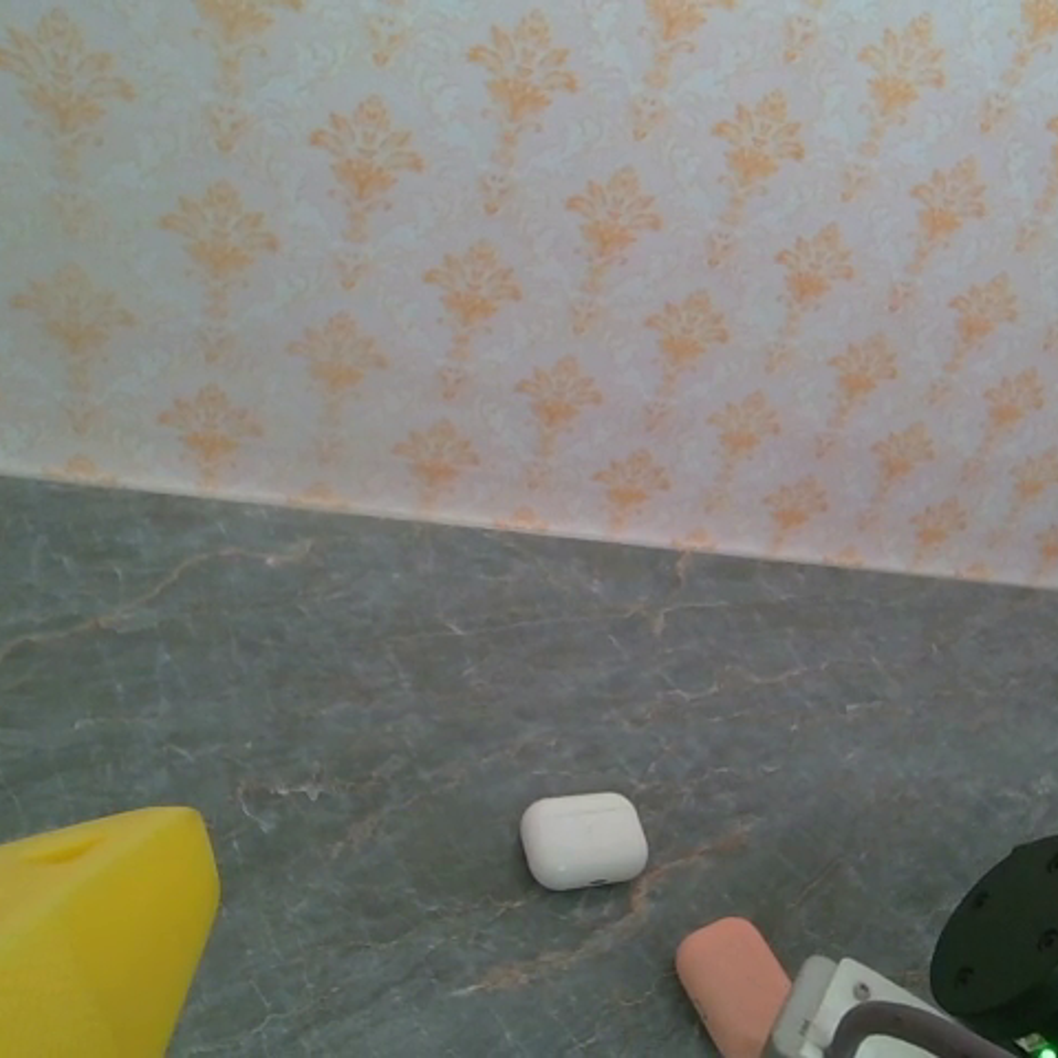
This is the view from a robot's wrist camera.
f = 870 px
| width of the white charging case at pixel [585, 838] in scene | 4 centimetres. |
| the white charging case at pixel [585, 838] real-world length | 6 centimetres. |
